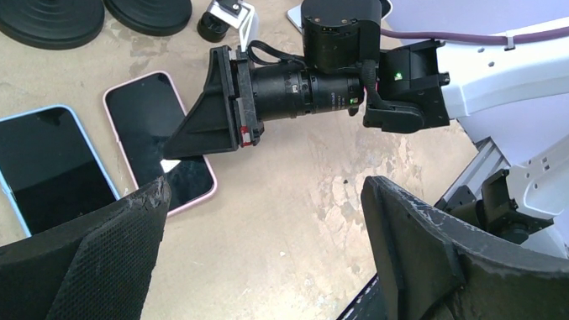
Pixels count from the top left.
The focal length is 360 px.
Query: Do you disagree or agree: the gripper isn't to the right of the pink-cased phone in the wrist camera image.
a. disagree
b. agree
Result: a
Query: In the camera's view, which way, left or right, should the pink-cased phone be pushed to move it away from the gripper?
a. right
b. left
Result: b
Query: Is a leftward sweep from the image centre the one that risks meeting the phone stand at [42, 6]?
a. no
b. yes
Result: b
